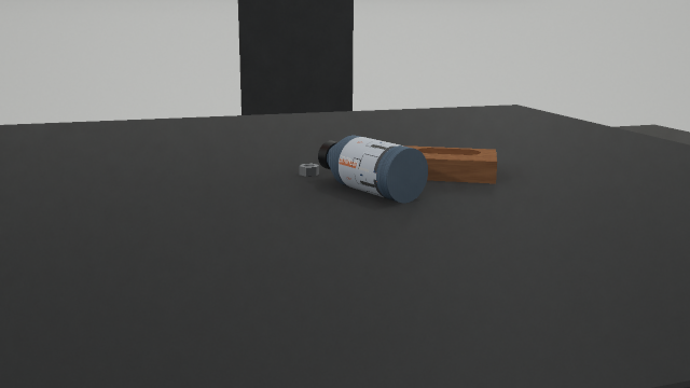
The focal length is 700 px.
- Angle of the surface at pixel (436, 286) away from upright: 90°
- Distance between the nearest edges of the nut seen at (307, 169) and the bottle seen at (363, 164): 0.017 m
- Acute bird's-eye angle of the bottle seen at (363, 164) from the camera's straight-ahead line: 38°
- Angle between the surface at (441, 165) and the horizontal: 89°
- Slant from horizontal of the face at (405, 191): 90°
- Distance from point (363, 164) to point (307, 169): 0.112 m
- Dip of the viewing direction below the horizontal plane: 15°
